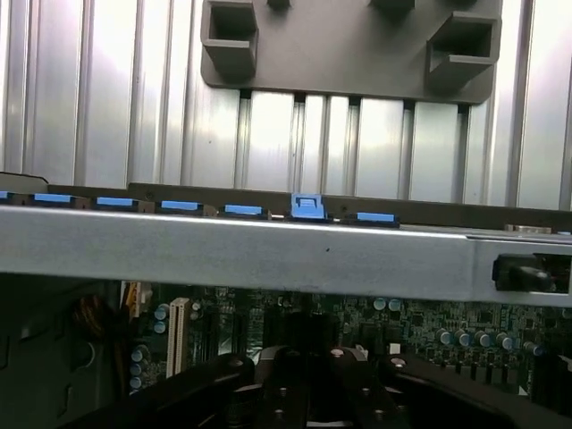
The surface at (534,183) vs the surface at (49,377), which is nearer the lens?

The surface at (49,377) sits closer.

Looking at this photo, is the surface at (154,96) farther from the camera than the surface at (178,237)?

yes

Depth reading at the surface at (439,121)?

10.1 in or so.

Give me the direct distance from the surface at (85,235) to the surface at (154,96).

Just about 7.8 in.

